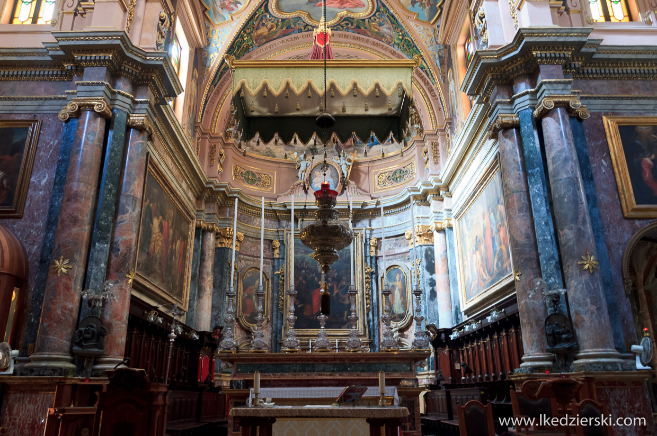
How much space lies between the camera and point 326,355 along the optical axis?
6.84 meters

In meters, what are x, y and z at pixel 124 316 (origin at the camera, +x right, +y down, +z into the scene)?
(-3.24, 1.57, 7.99)

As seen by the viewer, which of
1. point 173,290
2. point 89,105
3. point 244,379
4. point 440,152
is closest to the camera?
point 244,379

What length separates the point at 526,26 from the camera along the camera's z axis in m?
9.01

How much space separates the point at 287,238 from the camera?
15.8 metres

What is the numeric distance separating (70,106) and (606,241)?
9.12 meters

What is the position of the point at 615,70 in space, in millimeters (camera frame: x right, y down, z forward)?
(5268, -2704, 9195)

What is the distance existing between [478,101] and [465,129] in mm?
1720

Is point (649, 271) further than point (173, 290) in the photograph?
No

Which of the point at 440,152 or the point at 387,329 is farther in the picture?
the point at 440,152

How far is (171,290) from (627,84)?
10234 millimetres

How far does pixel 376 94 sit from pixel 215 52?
21.0 feet

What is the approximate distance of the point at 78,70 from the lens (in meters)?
8.96

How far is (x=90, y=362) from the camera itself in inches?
291

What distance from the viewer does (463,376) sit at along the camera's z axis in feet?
38.5

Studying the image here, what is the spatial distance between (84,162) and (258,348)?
13.6 ft

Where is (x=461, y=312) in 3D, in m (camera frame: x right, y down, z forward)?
(3.38, 2.40, 12.73)

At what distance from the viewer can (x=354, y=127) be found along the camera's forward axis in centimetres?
1062

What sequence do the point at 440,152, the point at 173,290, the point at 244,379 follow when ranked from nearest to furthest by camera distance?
the point at 244,379
the point at 173,290
the point at 440,152

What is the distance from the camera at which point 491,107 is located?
9.31 metres

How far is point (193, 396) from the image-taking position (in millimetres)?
11328

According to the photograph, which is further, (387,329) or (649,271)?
(649,271)

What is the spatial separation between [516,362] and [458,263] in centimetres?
412
